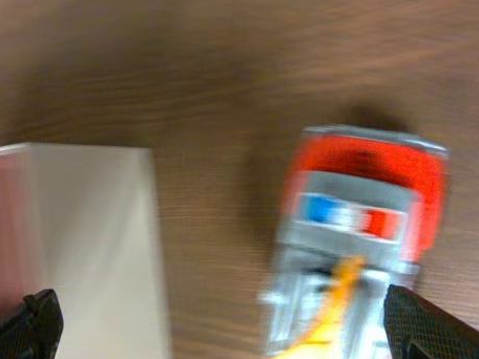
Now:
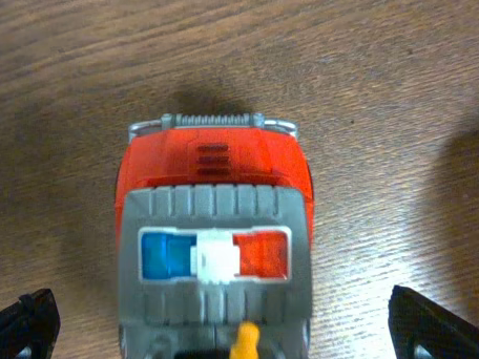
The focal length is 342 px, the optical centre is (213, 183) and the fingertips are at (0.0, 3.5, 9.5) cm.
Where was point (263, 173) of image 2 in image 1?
[397, 177]
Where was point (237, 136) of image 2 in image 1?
[387, 150]
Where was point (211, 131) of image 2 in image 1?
[369, 143]
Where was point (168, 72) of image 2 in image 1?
[351, 90]
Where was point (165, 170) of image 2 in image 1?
[327, 162]
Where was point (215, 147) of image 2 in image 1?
[369, 154]
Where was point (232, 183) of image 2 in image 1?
[373, 179]
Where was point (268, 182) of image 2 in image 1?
[399, 183]
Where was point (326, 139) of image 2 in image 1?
out of view
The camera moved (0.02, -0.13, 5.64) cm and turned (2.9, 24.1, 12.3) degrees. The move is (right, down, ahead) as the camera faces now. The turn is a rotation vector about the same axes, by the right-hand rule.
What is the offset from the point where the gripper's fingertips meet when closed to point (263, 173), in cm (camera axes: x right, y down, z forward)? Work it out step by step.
Same point in image 1: (397, 177)
Lens distortion: small, but there's too little parallax to triangulate reliably
Estimated depth ≈ 8.2 cm
Right of the camera = (x - centre x) × depth / focal length = (263 - 213) × 8.2 / 342 = 1.2 cm
Down from the camera = (y - centre y) × depth / focal length = (173 - 183) × 8.2 / 342 = -0.2 cm
Offset = (right, down, depth) - fingertips = (1.2, -0.2, 8.2) - (0.0, 3.5, 9.5) = (1.2, -3.7, -1.3) cm
Would closing now pinch that exact spot? no
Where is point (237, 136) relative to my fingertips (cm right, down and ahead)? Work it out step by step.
Same point in image 1: (387, 150)
Lens distortion: small
With the camera's turn undone = (387, 150) rotated by (-2.9, -24.1, -12.3) degrees = (223, 152)
Disparity in y = 152 - 136 = 16 px
Pixels from centre = 152 - 183 = -31 px
Depth = (focal length × move down - pixels from centre × move ahead) / disparity = (342 × (-0.13) - (-31) × 5.64) / 16 = (-44.46 - (-174.84)) / 16 = 130.38 / 16 = 8.1 cm
Right of the camera = (x - centre x) × depth / focal length = (237 - 213) × 8.1 / 342 = 0.6 cm
Down from the camera = (y - centre y) × depth / focal length = (136 - 183) × 8.1 / 342 = -1.1 cm
Offset = (right, down, depth) - fingertips = (0.6, -1.1, 8.1) - (0.0, 3.5, 9.5) = (0.6, -4.6, -1.4) cm
Would closing now pinch that exact spot? no
